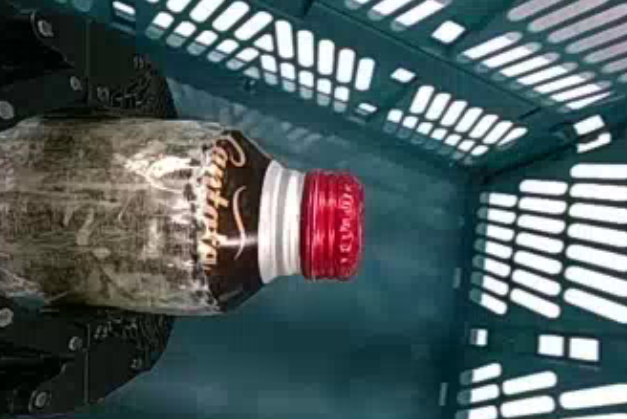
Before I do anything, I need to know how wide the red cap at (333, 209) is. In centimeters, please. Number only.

2.2

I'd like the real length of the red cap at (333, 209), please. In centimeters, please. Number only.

3.9

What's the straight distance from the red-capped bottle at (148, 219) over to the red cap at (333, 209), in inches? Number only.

2.5

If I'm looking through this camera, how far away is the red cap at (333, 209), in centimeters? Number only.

14.8

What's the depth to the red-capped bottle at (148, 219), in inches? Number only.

5.5

